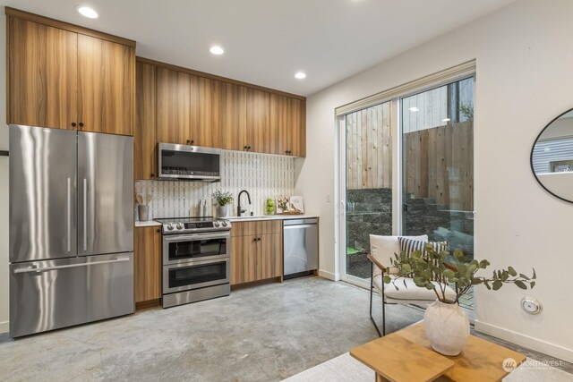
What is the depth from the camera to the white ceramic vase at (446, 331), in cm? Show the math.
Edge pixels: (446, 303), (446, 355)
Actual size across the view ≈ 26.1 cm
Size in the image = 355 - 303 = 52 px
Focal length ≈ 300 px
Distance = focal length × actual size / size in the image = 300 × 26.1 / 52 = 150.6 cm
